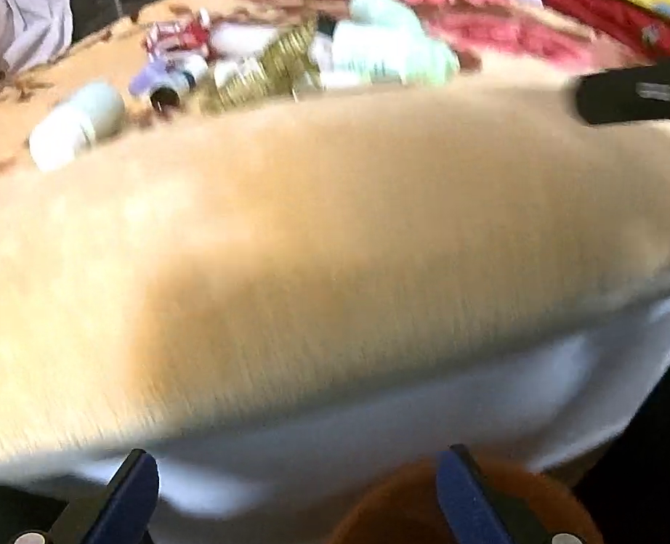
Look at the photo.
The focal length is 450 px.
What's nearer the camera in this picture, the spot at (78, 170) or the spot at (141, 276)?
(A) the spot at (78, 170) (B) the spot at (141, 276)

B

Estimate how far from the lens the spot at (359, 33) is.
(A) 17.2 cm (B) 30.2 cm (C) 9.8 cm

B

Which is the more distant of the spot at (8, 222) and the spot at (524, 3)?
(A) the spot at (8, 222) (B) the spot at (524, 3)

B

